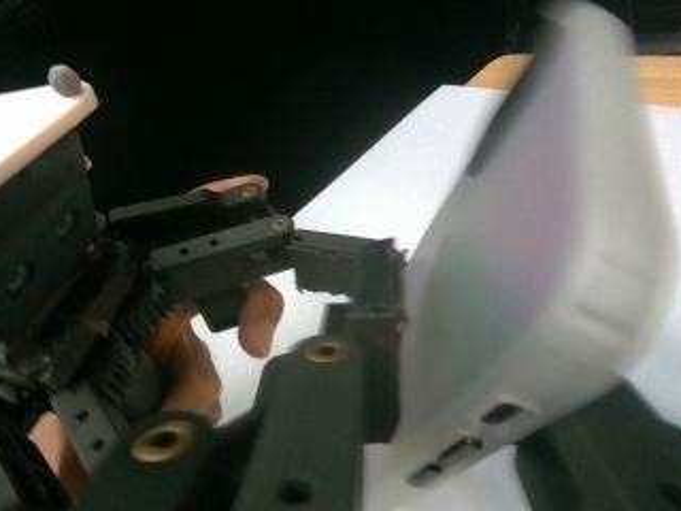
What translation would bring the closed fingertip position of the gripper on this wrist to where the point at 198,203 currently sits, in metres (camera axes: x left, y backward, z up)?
(0.068, -0.059, 0.025)

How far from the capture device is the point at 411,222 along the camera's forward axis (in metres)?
0.41

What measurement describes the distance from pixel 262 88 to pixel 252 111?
2.27 inches

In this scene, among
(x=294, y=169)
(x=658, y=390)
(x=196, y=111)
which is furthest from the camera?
(x=294, y=169)

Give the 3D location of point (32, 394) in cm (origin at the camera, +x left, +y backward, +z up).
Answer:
(8.6, -13.5, -3.9)

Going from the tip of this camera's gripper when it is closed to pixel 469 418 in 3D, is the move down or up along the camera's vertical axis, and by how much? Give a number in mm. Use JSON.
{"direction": "down", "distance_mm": 17}

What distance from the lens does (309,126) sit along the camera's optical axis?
1122 mm

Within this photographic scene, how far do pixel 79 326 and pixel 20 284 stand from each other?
2.0 centimetres

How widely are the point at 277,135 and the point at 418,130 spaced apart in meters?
0.62

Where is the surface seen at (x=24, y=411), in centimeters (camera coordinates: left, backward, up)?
(8.6, -13.3, -4.3)

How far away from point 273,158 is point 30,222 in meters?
1.00

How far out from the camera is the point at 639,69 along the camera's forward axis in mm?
423

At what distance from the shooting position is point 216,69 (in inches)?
38.23

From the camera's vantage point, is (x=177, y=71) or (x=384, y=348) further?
(x=177, y=71)

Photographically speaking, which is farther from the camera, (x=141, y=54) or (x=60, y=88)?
(x=141, y=54)

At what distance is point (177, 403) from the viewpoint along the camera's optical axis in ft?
0.61

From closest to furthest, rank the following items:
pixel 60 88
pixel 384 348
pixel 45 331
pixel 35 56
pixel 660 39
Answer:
pixel 384 348
pixel 60 88
pixel 45 331
pixel 35 56
pixel 660 39

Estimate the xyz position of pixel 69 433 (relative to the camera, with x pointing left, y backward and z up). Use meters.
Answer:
(0.069, -0.122, -0.045)

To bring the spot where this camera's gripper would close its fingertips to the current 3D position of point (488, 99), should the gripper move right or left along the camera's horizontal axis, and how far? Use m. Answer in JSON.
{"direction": "right", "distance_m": 0.143}

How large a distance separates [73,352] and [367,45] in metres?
1.17

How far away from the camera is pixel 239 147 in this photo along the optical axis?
3.416 ft

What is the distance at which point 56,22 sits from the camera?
827 mm

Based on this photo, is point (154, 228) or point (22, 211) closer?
point (22, 211)

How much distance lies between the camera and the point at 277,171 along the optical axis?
1104 millimetres

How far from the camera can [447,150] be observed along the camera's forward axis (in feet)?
1.51

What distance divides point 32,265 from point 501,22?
1.55 m

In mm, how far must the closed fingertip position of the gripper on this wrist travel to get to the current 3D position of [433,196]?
323
